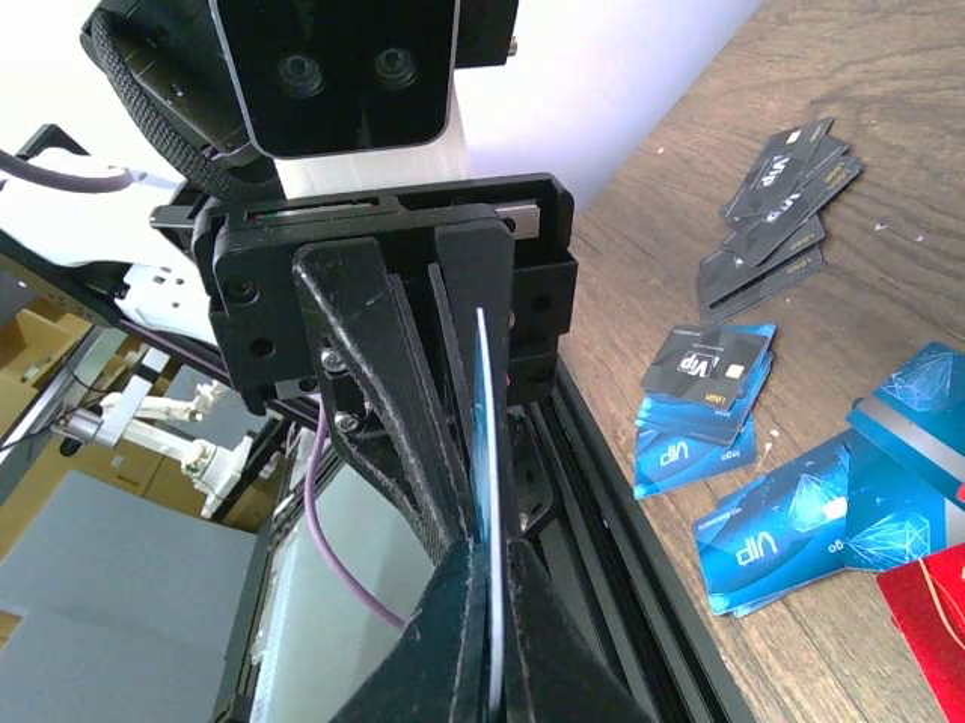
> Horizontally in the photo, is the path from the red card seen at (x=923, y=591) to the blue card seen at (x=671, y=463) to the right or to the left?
left
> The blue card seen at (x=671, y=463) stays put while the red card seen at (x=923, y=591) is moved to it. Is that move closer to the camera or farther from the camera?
farther
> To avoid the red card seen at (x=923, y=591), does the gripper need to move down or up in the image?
up
